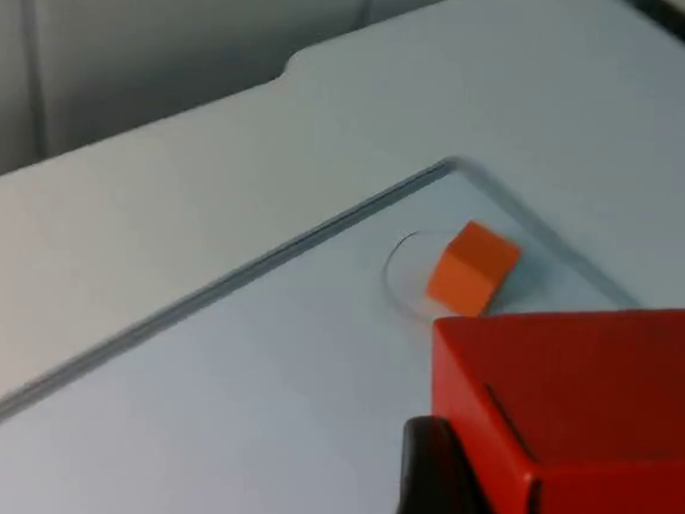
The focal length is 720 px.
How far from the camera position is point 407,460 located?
0.098 meters

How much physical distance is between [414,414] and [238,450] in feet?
0.431

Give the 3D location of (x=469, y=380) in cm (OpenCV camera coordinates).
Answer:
(1.8, 1.7, 10.1)

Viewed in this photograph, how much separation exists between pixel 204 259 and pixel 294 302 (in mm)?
84

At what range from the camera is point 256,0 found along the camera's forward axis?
752 mm

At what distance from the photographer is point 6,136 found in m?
0.679

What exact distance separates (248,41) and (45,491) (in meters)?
0.510

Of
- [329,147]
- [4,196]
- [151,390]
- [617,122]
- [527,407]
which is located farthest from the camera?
[617,122]

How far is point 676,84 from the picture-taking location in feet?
2.935

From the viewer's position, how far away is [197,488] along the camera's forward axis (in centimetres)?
47.0

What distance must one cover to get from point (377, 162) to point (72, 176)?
11.11 inches

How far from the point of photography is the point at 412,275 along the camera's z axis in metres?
0.621

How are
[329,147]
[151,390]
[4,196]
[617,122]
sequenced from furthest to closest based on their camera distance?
[617,122]
[329,147]
[4,196]
[151,390]

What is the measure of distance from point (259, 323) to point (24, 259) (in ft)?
0.626

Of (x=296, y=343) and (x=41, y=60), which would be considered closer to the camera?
(x=296, y=343)

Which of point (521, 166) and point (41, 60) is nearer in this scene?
point (41, 60)

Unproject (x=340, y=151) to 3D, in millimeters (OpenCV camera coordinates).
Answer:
(-2, -104, 713)

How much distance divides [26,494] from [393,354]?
0.890 feet

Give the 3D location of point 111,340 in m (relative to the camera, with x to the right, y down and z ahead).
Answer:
(-0.170, 0.061, 0.532)

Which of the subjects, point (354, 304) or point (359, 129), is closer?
point (354, 304)

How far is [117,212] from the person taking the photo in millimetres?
614

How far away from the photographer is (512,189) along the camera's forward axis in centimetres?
72.1

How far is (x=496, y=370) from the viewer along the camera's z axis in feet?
0.336
